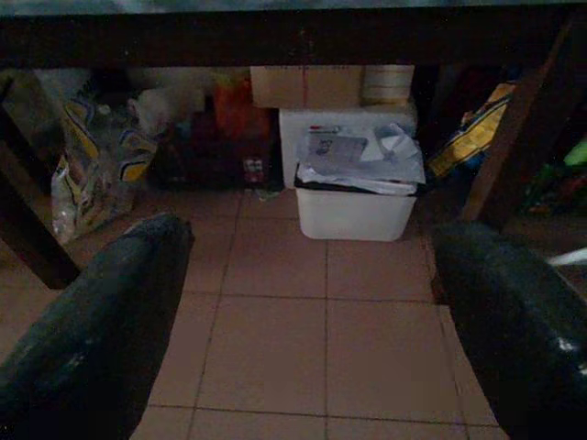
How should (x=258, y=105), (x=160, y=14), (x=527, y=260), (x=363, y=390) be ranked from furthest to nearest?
(x=258, y=105), (x=363, y=390), (x=160, y=14), (x=527, y=260)

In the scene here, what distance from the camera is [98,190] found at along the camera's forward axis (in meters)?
1.047

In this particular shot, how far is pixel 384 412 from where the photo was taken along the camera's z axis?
0.747 meters

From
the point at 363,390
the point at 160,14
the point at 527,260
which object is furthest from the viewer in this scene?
the point at 363,390

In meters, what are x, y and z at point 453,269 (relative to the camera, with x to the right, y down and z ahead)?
(0.038, 0.013, 0.089)

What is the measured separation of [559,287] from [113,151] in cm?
109.8

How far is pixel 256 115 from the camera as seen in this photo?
3.481 ft

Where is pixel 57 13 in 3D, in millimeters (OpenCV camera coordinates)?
(-274, -233, 423)

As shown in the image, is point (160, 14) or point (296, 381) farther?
point (296, 381)

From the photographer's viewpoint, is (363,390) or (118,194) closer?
(363,390)

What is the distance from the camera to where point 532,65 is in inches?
18.03

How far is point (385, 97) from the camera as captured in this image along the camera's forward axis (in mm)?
1011

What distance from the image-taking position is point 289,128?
103.6cm

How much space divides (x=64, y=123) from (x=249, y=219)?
570mm

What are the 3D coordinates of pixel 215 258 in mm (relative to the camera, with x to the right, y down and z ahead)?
(-218, 120, 1017)

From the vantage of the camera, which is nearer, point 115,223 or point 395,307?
point 395,307

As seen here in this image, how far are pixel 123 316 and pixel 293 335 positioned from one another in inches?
33.44

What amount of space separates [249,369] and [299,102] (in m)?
0.686

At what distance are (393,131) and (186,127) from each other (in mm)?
612

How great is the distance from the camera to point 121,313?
6.3 cm

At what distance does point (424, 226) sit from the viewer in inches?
41.42

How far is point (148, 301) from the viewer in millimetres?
71

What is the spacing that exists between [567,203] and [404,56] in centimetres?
84.3
